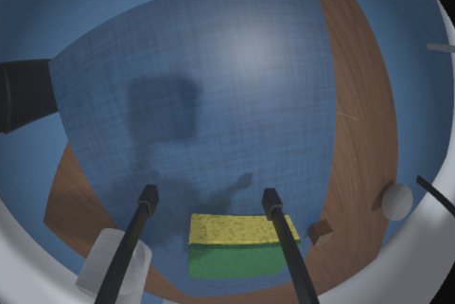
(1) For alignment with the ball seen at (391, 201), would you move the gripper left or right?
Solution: right
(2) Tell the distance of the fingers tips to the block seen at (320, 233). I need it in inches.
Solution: ~5.7 inches
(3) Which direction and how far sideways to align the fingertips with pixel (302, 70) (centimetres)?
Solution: right 6.3 centimetres
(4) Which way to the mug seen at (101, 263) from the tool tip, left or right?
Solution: left
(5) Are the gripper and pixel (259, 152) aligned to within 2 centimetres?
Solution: no
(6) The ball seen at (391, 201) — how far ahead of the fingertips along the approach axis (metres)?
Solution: ~0.009 metres
